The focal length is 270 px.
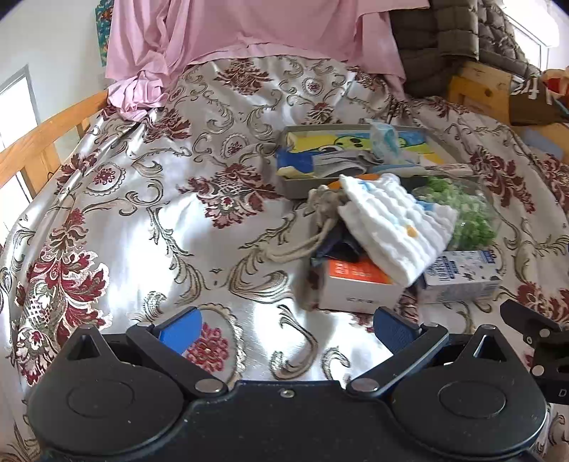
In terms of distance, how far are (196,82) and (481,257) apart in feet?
2.594

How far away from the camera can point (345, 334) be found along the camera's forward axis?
22.8 cm

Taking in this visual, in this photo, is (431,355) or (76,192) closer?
(431,355)

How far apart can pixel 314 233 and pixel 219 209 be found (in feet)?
0.469

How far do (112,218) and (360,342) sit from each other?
0.291m

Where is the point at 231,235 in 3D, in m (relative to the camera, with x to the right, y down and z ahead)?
(-0.071, -0.013, 0.334)

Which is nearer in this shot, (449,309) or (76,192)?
(449,309)

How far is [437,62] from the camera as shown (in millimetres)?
599

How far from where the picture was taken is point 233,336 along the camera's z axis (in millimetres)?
206

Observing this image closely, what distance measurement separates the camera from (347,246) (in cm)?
24.6

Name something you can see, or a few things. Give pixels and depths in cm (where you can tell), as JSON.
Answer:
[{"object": "bedspread", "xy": [149, 198], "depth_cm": 32.8}, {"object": "bed rail", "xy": [38, 139]}]

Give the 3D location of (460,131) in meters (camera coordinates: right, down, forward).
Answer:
(0.408, -0.269, 0.490)

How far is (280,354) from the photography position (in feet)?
0.692

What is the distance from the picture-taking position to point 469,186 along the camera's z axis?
1.079 ft

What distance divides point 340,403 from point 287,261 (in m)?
0.220

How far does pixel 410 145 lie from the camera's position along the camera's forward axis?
54.8 centimetres

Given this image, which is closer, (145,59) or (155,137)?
(155,137)

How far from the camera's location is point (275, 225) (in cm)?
33.8
